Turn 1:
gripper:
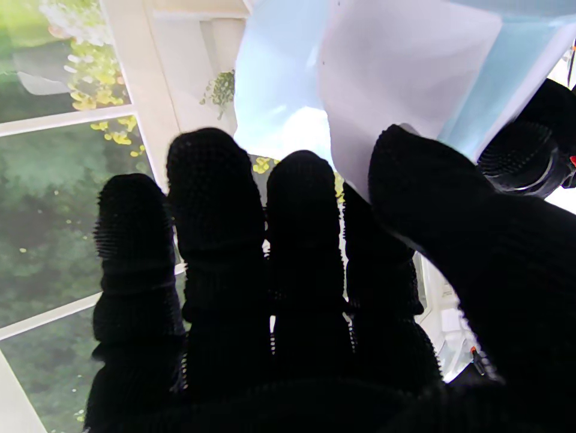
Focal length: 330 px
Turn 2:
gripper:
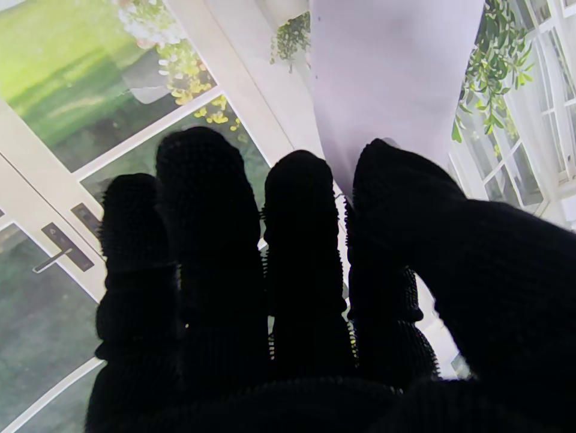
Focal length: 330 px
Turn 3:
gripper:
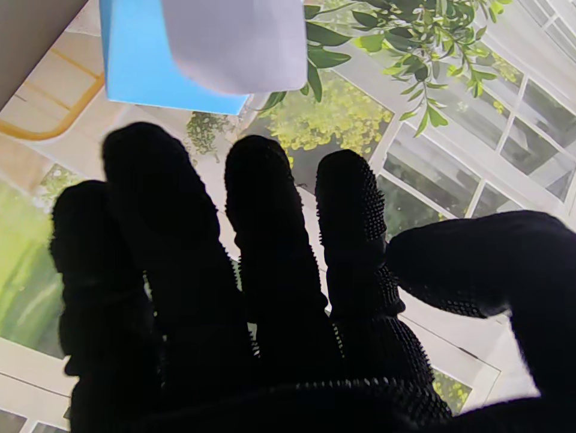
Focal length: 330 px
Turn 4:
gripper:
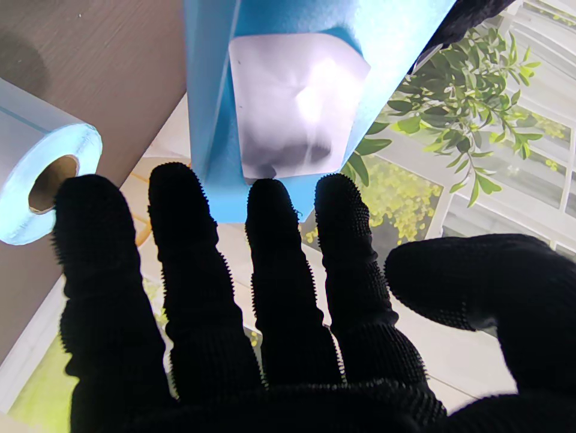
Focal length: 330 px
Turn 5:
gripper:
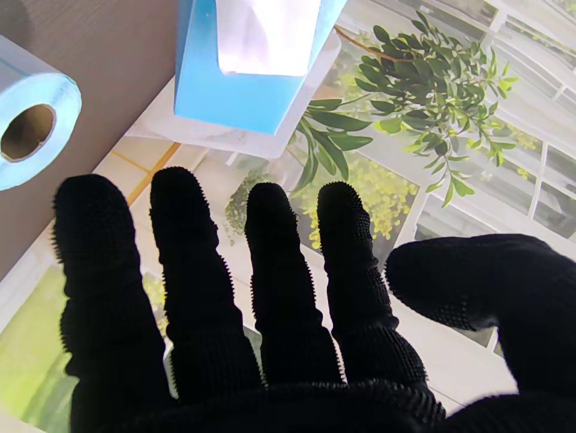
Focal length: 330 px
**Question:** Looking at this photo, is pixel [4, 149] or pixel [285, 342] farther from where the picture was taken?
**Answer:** pixel [4, 149]

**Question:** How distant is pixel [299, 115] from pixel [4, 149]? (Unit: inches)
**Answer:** roughly 15.2 in

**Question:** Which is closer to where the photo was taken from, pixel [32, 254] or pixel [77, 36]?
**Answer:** pixel [77, 36]

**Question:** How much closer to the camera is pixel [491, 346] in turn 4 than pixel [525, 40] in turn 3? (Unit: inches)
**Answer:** 5.3 in

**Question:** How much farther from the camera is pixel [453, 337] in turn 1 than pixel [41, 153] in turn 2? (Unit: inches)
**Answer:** 24.1 in

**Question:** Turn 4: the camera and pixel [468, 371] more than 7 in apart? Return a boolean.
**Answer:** true

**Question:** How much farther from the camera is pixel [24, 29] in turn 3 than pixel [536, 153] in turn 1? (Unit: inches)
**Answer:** 8.5 in

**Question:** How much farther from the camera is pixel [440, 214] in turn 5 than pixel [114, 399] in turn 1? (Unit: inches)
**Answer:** 16.4 in

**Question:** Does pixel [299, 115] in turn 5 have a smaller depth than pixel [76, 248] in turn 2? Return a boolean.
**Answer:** false

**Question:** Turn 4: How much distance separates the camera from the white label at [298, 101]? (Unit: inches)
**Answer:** roughly 4.4 in

